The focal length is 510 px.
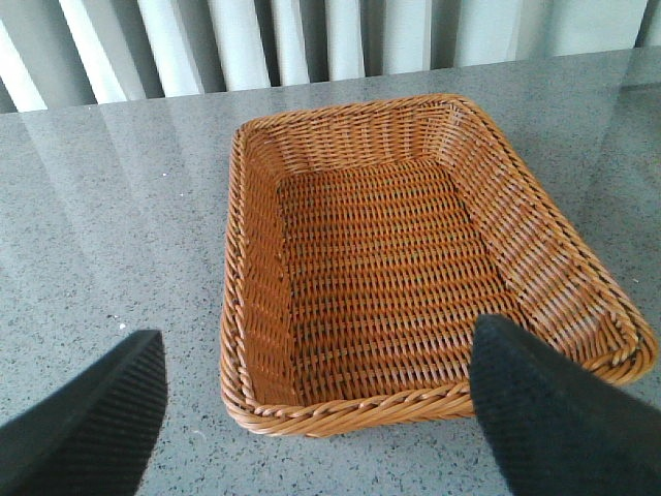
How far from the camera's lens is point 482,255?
41.2cm

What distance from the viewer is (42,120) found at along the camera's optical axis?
0.674 m

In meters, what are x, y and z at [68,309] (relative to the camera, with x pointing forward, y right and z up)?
(0.414, -0.213, -0.068)

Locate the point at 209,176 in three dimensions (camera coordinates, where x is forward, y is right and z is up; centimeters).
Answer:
(54.8, -13.2, 5.3)

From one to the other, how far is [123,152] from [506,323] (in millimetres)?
582

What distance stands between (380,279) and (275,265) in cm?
8.4

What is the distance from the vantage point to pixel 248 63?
2.265 feet

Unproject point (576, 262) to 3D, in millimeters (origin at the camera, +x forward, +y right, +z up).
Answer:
(332, 160, -25)

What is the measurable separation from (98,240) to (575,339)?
0.408 meters

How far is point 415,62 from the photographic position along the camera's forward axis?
715mm

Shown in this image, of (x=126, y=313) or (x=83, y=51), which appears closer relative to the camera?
(x=126, y=313)

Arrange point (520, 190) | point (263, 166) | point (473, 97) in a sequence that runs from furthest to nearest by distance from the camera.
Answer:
1. point (473, 97)
2. point (263, 166)
3. point (520, 190)

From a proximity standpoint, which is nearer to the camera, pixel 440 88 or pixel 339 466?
pixel 339 466

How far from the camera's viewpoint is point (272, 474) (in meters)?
0.302

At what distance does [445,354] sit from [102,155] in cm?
45.9

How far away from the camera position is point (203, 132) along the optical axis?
0.622 meters

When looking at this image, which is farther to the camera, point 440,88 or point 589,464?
point 440,88

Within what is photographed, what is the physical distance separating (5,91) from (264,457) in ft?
2.117

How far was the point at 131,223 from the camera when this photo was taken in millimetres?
494

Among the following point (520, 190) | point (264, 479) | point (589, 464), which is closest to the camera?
point (589, 464)

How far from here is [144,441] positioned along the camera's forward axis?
9.3 centimetres

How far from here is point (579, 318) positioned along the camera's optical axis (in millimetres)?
322

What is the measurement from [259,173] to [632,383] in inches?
13.40
